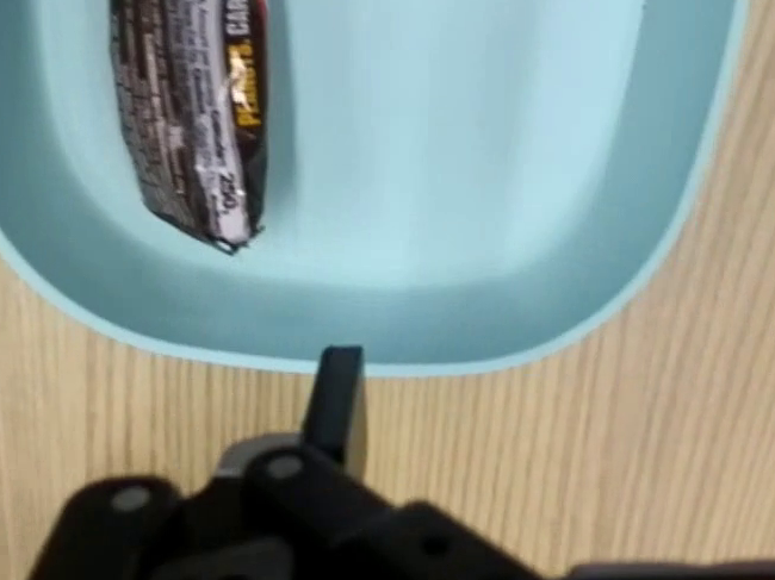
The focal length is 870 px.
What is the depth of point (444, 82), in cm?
23.7
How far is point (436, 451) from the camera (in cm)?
27.7
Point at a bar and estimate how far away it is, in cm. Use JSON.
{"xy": [190, 50], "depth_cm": 19.8}
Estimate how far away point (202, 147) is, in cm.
20.4
